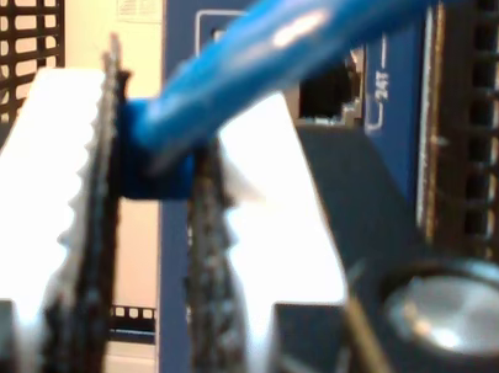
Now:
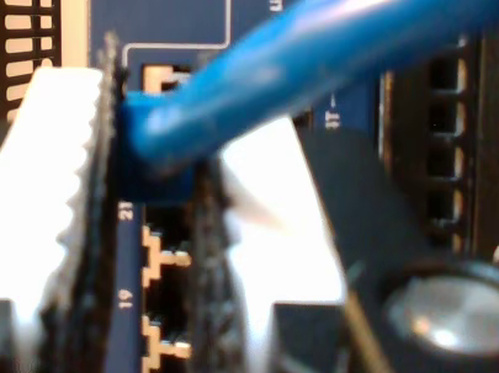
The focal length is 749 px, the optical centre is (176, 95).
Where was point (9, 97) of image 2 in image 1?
[17, 73]
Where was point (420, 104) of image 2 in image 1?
[466, 62]
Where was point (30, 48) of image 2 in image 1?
[36, 25]
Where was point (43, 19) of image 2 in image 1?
out of view
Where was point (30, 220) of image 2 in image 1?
moved
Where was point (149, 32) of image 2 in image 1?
[219, 0]
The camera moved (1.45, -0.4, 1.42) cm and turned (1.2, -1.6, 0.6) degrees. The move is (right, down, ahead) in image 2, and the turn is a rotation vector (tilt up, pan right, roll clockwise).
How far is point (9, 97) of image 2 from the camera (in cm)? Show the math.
Match in image 1: (17, 73)
Lens distortion: small
Corrected for the turn = (17, 73) rotated by (-1.2, 1.6, -0.6) degrees = (39, 90)
Shift in x = 39 - 9 = 30 px
Pixels from centre = 39 - 176 = -137 px
Depth = (focal length * move right - pixels from centre * move ahead) / shift = (749 * 1.45 - (-137) * 1.42) / 30 = (1086.05 - (-194.54)) / 30 = 1280.59 / 30 = 42.7 cm
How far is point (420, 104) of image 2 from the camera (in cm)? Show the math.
Match in image 1: (466, 62)
Lens distortion: small
Corrected for the turn = (466, 62) rotated by (-1.2, 1.6, -0.6) degrees = (490, 74)
Shift in x = 490 - 420 = 70 px
Pixels from centre = 490 - 176 = 314 px
Depth = (focal length * move right - pixels from centre * move ahead) / shift = (749 * 1.45 - 314 * 1.42) / 70 = (1086.05 - 445.88) / 70 = 640.17 / 70 = 9.1 cm
